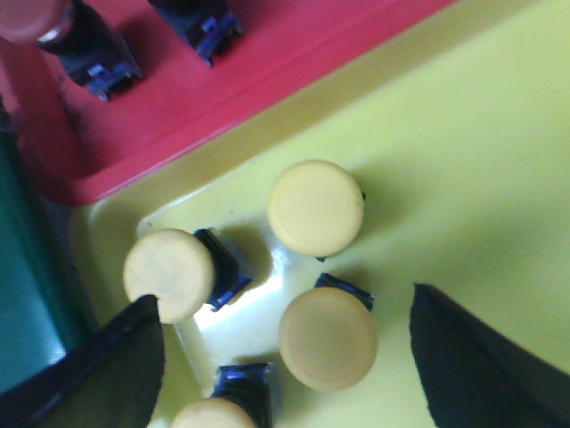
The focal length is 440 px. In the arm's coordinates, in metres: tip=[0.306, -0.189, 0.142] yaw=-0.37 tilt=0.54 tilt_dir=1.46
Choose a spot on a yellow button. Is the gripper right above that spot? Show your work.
Yellow button: at (327, 330)
Going straight down, the gripper lands at: (313, 309)
Error right in the image: about 0.004 m
Error up in the image: about -0.008 m
Image right, in the arm's axes = (cos(yaw), sin(yaw)) = (cos(-0.37), sin(-0.37)) = (0.932, -0.362)
Image up, in the arm's axes = (-sin(yaw), cos(yaw)) = (0.362, 0.932)
Move = error right * image right + error up * image up = 0.004 * (0.932, -0.362) + (-0.008) * (0.362, 0.932) = (0.001, -0.009) m
Target = tip + move = (0.306, -0.189) + (0.001, -0.009) = (0.307, -0.198) m
Distance to move = sqrt(0.001^2 + (-0.009)^2) = 0.009 m
Lined up (within 0.02 m)? 0.009 < 0.02, so yes
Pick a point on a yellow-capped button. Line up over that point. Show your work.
Yellow-capped button: at (315, 209)
Going straight down, the gripper lands at: (313, 309)
Error right in the image: about 0.001 m
Error up in the image: about 0.038 m
Image right, in the arm's axes = (cos(yaw), sin(yaw)) = (cos(-0.37), sin(-0.37)) = (0.932, -0.362)
Image up, in the arm's axes = (-sin(yaw), cos(yaw)) = (0.362, 0.932)
Move = error right * image right + error up * image up = 0.001 * (0.932, -0.362) + 0.038 * (0.362, 0.932) = (0.015, 0.035) m
Target = tip + move = (0.306, -0.189) + (0.015, 0.035) = (0.321, -0.154) m
Distance to move = sqrt(0.015^2 + 0.035^2) = 0.038 m
Lined up before moving (within 0.02 m)? 0.038 >= 0.02, so no
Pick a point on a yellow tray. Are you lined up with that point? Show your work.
Yellow tray: at (448, 120)
Going straight down, the gripper lands at: (313, 309)
Error right in the image: about 0.070 m
Error up in the image: about 0.096 m
Image right, in the arm's axes = (cos(yaw), sin(yaw)) = (cos(-0.37), sin(-0.37)) = (0.932, -0.362)
Image up, in the arm's axes = (-sin(yaw), cos(yaw)) = (0.362, 0.932)
Move = error right * image right + error up * image up = 0.070 * (0.932, -0.362) + 0.096 * (0.362, 0.932) = (0.100, 0.064) m
Target = tip + move = (0.306, -0.189) + (0.100, 0.064) = (0.406, -0.125) m
Distance to move = sqrt(0.100^2 + 0.064^2) = 0.119 m
Lined up (within 0.02 m)? 0.119 >= 0.02, so no
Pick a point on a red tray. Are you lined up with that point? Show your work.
Red tray: at (85, 146)
Going straight down, the gripper lands at: (313, 309)
Error right in the image: about -0.145 m
Error up in the image: about 0.095 m
Image right, in the arm's axes = (cos(yaw), sin(yaw)) = (cos(-0.37), sin(-0.37)) = (0.932, -0.362)
Image up, in the arm's axes = (-sin(yaw), cos(yaw)) = (0.362, 0.932)
Move = error right * image right + error up * image up = -0.145 * (0.932, -0.362) + 0.095 * (0.362, 0.932) = (-0.101, 0.141) m
Target = tip + move = (0.306, -0.189) + (-0.101, 0.141) = (0.205, -0.048) m
Distance to move = sqrt((-0.101)^2 + 0.141^2) = 0.173 m
Lined up (within 0.02 m)? 0.173 >= 0.02, so no
